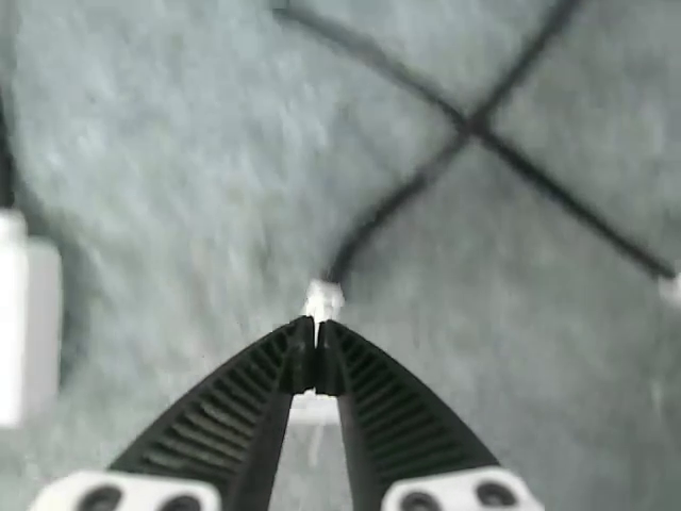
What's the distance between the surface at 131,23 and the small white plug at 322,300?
3.7 inches
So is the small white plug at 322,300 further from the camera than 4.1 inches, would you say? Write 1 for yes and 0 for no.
1
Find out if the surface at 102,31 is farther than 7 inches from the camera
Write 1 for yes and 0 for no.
0
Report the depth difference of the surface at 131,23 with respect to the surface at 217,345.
-0.9 inches
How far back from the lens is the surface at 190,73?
5.2 inches
